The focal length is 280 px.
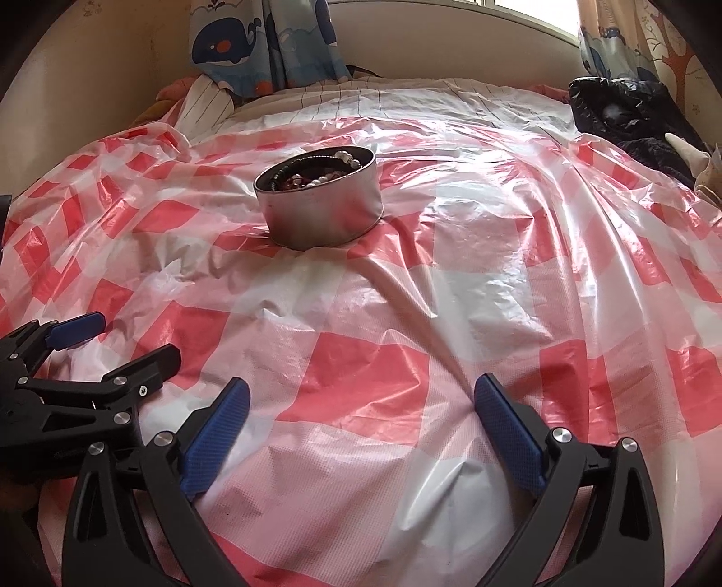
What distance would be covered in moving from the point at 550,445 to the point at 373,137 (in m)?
0.394

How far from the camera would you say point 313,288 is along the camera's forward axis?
163mm

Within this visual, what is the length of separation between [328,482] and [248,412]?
47mm

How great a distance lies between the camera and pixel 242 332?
144 mm

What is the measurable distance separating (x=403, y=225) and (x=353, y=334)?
0.094 m

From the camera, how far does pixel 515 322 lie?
0.418 feet

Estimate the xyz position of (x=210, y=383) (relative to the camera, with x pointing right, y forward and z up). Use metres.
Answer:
(-0.078, 0.124, -0.041)

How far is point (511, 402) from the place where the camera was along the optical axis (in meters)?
0.084

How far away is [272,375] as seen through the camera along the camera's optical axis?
0.411 ft

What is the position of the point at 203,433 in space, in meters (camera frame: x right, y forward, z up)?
(-0.049, 0.069, -0.040)

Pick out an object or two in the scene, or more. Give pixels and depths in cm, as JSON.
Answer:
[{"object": "striped pillow", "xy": [202, 104], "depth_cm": 53.9}, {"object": "checked sheet", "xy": [450, 315], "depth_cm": 14.0}]

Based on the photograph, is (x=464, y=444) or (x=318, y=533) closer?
(x=318, y=533)

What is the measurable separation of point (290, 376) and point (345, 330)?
3.7cm

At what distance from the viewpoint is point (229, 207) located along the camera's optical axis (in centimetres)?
23.8

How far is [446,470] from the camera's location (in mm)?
84

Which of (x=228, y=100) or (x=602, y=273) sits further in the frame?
(x=228, y=100)

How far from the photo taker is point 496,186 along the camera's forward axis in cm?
20.8

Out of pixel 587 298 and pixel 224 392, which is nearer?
pixel 224 392
